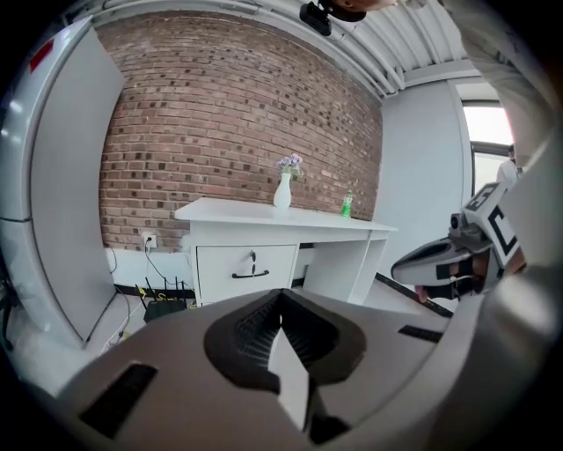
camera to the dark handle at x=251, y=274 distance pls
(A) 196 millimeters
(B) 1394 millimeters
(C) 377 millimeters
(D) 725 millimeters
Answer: C
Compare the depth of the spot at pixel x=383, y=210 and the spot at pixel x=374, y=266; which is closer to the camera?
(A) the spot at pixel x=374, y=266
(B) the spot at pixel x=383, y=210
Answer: A
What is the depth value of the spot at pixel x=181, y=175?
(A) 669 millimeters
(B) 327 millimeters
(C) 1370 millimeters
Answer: A
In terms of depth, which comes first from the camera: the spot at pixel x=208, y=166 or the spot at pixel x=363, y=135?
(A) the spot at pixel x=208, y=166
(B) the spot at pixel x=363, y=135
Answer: A
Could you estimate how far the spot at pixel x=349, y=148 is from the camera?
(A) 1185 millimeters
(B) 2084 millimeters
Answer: A
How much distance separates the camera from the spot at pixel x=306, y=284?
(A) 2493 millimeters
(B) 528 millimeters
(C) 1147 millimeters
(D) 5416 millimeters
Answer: C
